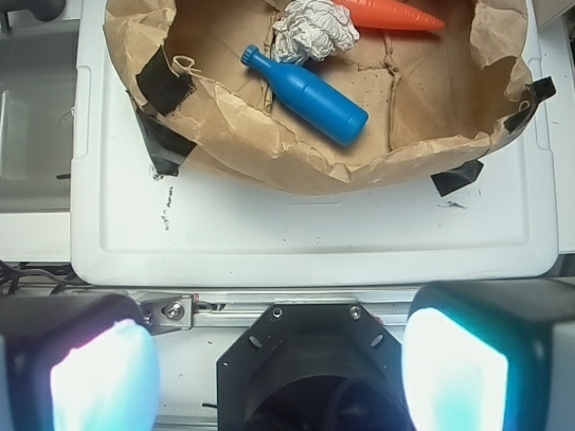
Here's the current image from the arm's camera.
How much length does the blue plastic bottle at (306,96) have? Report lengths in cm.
about 11.3 cm
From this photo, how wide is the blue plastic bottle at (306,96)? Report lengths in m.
about 0.033 m
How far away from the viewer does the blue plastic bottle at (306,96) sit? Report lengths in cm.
about 27.4 cm
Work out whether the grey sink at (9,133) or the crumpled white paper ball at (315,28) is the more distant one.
the grey sink
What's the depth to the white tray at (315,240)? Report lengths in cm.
about 28.6 cm
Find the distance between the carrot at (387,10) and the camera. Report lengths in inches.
about 10.9 in
